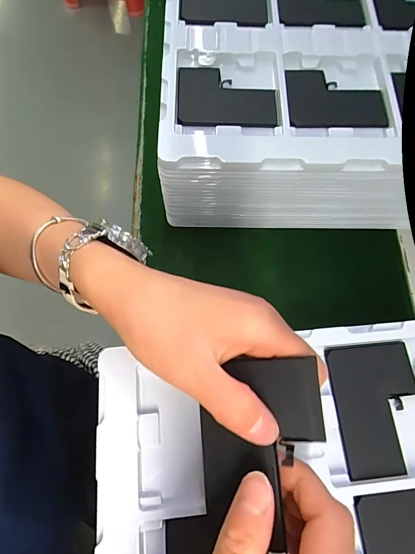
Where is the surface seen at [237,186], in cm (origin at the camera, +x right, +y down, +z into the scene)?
(2.8, -8.3, 31.9)

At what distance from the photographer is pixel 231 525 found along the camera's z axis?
0.518 ft

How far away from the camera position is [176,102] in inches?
12.20

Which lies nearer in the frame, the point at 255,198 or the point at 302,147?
the point at 302,147

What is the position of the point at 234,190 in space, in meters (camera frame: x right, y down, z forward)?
(0.026, -0.081, 0.324)

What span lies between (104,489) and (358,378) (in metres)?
0.20

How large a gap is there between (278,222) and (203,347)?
24.5 cm

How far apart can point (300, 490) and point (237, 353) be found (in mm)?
68

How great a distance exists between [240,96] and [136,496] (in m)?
0.33

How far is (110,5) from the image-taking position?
5.201 ft

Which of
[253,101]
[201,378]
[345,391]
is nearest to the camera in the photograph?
[201,378]

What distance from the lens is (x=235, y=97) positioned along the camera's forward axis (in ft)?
1.04

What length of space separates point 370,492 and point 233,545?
0.451 ft

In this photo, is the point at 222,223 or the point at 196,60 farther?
the point at 222,223

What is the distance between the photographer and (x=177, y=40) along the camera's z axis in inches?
13.02

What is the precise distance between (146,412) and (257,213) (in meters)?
0.22

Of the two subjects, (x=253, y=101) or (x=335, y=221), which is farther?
(x=335, y=221)

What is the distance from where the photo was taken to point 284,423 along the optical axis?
17.6 cm

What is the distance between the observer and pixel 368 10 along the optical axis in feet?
1.15

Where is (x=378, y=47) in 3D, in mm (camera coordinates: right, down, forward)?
(168, -225, 336)

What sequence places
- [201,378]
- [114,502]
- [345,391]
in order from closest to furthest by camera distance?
[201,378] < [114,502] < [345,391]

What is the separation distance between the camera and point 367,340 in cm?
27.7

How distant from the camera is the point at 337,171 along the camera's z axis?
29.9 cm
